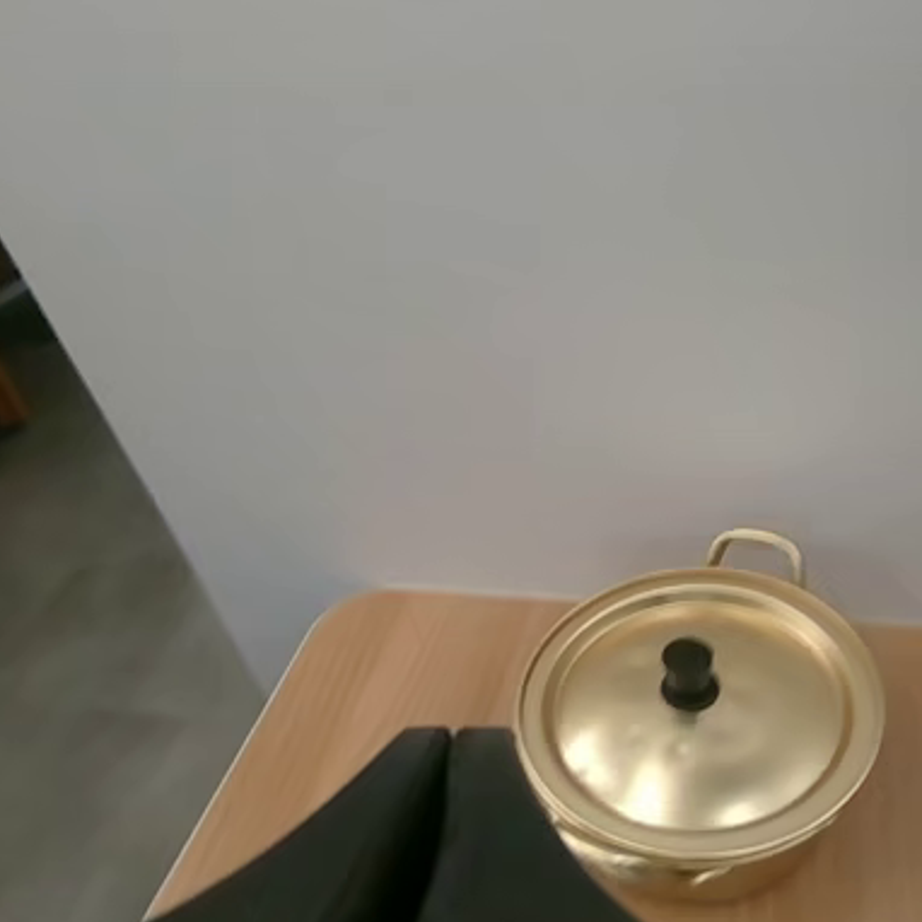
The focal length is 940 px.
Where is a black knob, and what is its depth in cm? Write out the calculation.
Pixel: (689, 689)
Opposite edges: (690, 638), (690, 710)
Size in pixels = 710 - 638 = 72 px
Physical size: about 3.3 cm
Distance from the camera = focal length * physical size / size in pixels = 940 * 3.3 / 72 = 43.1 cm
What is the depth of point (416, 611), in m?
0.622
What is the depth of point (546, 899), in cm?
7.3
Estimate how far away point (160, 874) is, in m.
1.394
